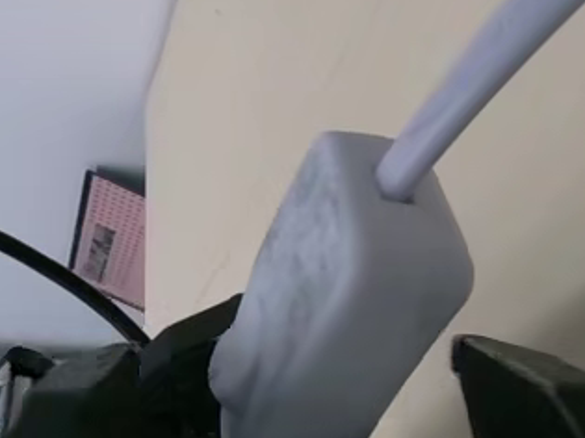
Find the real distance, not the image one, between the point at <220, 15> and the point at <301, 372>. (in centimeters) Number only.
47.3
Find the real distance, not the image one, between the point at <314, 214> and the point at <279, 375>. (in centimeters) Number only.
2.1
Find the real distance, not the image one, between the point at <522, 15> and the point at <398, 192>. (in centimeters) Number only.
2.4
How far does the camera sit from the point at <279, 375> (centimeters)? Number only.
8.6
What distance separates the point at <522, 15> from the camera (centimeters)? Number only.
7.1
